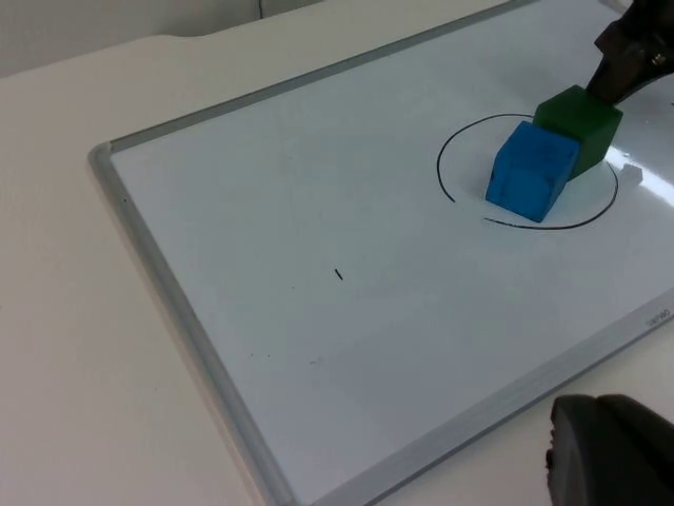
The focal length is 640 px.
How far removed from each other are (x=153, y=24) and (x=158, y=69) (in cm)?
8.2

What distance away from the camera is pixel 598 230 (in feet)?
1.676

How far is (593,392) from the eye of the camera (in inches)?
16.66

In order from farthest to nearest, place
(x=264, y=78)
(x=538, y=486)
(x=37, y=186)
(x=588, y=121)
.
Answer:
(x=264, y=78) > (x=37, y=186) > (x=588, y=121) > (x=538, y=486)

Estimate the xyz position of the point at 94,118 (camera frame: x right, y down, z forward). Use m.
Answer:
(-0.232, -0.137, 0.614)

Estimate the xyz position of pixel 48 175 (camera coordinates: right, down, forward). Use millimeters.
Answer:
(-252, -77, 563)

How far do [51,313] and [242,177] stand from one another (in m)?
0.187

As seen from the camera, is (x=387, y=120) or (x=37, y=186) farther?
(x=387, y=120)

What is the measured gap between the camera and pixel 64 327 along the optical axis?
0.461 m

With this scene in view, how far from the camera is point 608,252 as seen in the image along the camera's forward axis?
19.52 inches

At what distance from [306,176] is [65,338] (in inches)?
9.06

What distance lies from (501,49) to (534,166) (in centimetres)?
24.4

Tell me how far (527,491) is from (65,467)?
10.88 inches

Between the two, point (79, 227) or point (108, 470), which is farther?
point (79, 227)

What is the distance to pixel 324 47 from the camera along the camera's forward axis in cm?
68.7

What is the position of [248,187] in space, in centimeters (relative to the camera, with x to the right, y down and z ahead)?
(-7.9, -6.6, 54.8)

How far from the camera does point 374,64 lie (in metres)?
0.661

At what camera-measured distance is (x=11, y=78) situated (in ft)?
2.151

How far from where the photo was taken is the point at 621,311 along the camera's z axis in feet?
1.514

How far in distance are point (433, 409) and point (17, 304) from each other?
307 mm

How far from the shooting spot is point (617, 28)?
0.475 m

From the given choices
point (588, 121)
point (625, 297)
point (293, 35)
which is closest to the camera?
point (625, 297)
